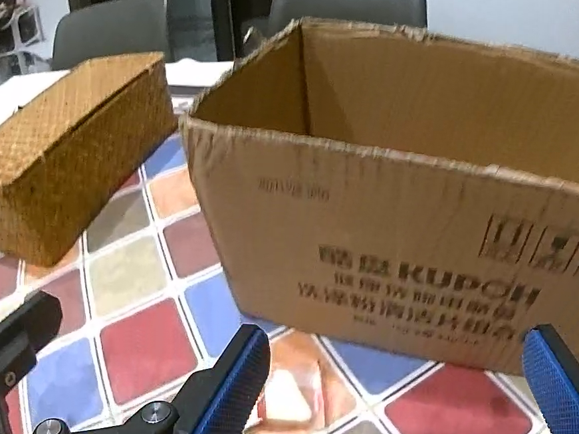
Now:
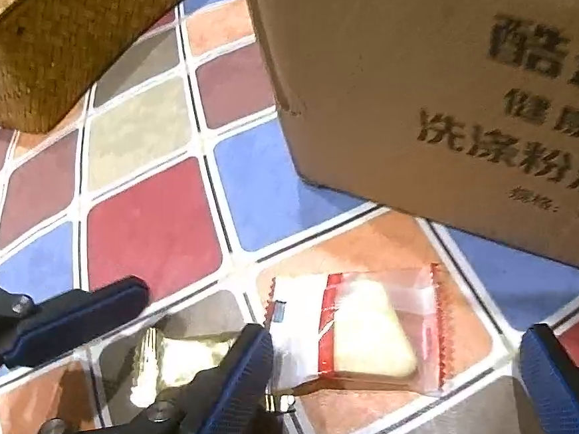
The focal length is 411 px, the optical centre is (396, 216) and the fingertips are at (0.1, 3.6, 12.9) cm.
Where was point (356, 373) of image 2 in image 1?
[279, 420]
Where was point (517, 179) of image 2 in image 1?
[353, 312]
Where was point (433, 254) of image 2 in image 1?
[320, 354]
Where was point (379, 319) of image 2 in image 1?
[290, 391]
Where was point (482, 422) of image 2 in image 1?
out of view
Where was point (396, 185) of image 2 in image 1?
[295, 316]
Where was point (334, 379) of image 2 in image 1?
[267, 424]
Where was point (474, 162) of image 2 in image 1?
[329, 305]
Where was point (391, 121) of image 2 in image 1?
[285, 287]
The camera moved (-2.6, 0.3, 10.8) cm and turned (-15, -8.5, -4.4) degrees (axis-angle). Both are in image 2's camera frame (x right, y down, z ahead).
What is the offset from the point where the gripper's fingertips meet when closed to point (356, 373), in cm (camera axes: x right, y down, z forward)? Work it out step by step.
In image 1: (279, 420)
Lens distortion: too large to triangulate
Depth: about 11.3 cm
Right of the camera: about -1.1 cm
Down from the camera: about 4.6 cm
From the fingertips = (right, down, depth) - fingertips = (-1.1, 4.6, 11.3) - (0.1, 3.6, 12.9) = (-1.2, 1.0, -1.6) cm
Is that point where the fingertips would close? yes
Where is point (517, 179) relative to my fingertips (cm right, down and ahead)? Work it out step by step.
In image 1: (353, 312)
Lens distortion: small
Without the rotation = (353, 312) rotated by (15, 8.5, 4.4) degrees = (412, 201)
Disparity in x = 412 - 517 = -105 px
Pixels from centre = 412 - 396 = 16 px
Depth = (focal length * move right - pixels from centre * move ahead) / disparity = (411 * (-2.6) - 16 * 10.8) / (-105) = (-1068.6 - 172.8) / (-105) = -1241.4 / (-105) = 11.8 cm
Right of the camera = (x - centre x) * depth / focal length = (517 - 396) * 11.8 / 411 = 3.5 cm
Down from the camera = (y - centre y) * depth / focal length = (179 - 216) * 11.8 / 411 = -1.1 cm
From the fingertips = (right, down, depth) - fingertips = (3.5, -1.1, 11.8) - (0.1, 3.6, 12.9) = (3.4, -4.7, -1.1) cm
Is that point where the fingertips would close? no
